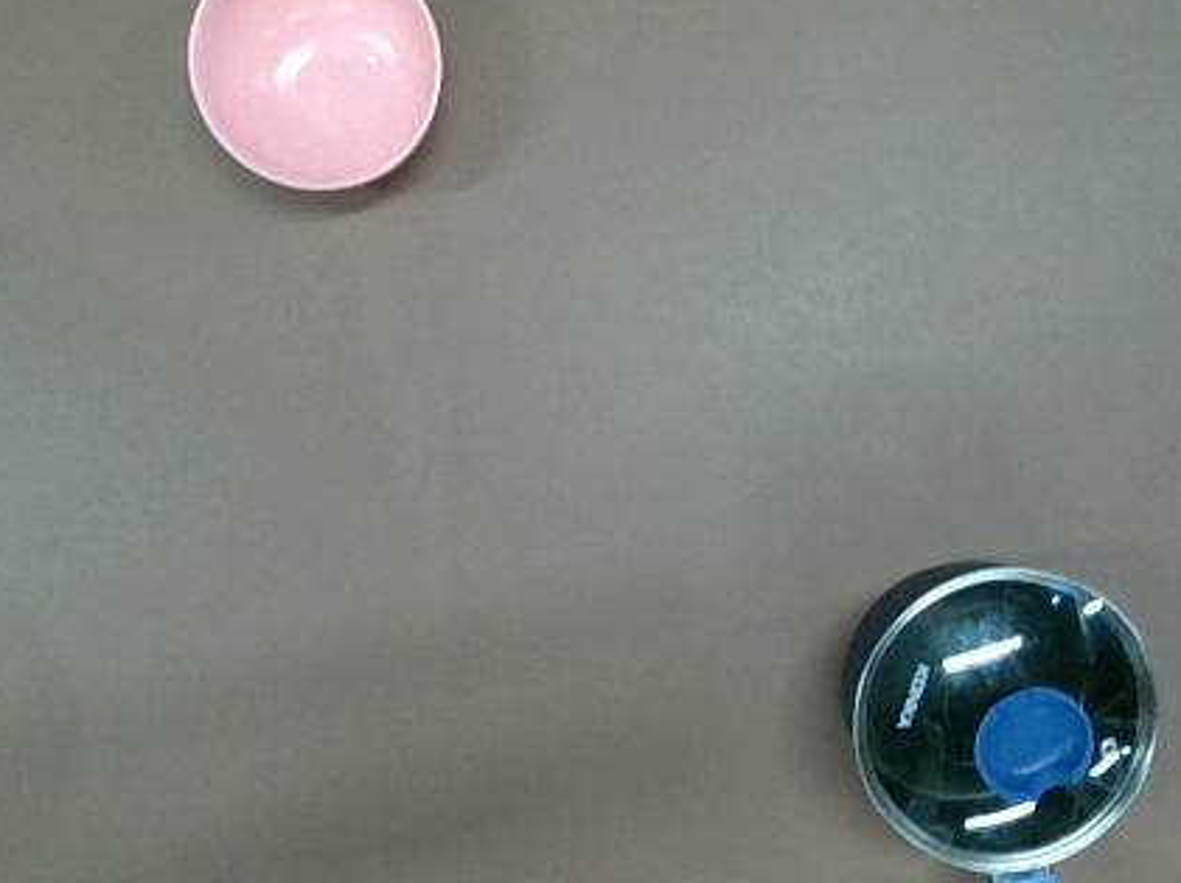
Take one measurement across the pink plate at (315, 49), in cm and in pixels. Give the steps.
Actual span ≈ 13.6 cm
Edge pixels: (189, 61), (441, 61)
Span in the image = 441 - 189 = 252 px
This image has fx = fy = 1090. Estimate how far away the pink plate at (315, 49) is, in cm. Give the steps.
Distance = focal length * actual span / span in the image = 1090 * 13.6 / 252 = 58.8 cm
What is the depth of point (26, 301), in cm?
64.5
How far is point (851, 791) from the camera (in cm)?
68.4
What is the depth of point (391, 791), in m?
0.68
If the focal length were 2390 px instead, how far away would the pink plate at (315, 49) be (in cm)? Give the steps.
Distance = focal length * actual span / span in the image = 2390 * 13.6 / 252 = 129.0 cm
